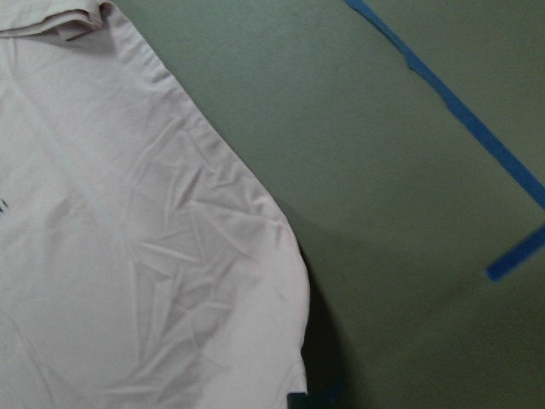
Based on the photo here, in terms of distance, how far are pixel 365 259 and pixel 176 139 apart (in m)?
0.173

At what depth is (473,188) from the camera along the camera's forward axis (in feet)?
0.861

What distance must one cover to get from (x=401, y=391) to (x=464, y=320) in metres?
0.062

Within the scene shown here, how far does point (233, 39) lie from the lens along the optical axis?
12.42 inches

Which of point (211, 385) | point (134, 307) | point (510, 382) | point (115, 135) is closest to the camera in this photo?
point (510, 382)

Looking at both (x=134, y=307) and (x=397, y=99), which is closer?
(x=397, y=99)

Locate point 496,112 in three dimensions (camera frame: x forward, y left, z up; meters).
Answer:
(0.265, -0.150, 0.062)

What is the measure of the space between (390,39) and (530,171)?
0.132 meters

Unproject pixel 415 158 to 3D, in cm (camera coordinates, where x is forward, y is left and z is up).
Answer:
(27.3, -9.8, 3.1)

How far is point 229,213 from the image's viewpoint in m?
0.298

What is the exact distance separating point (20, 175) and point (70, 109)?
0.237 ft

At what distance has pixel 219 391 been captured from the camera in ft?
0.914

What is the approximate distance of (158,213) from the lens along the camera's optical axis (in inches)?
12.20

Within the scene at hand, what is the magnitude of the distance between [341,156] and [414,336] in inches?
5.17

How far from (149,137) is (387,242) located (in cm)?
20.3

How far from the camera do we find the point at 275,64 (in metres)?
0.305

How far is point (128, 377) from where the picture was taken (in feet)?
0.981

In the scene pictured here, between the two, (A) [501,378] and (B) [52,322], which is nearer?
(A) [501,378]

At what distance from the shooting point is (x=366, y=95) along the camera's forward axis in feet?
0.939

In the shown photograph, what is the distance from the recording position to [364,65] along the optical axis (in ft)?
0.949

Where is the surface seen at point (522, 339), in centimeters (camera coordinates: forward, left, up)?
(24.5, -15.5, -8.5)

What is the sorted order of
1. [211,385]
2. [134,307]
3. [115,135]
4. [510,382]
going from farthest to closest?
[115,135] > [134,307] > [211,385] > [510,382]

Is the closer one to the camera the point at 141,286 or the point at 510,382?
the point at 510,382
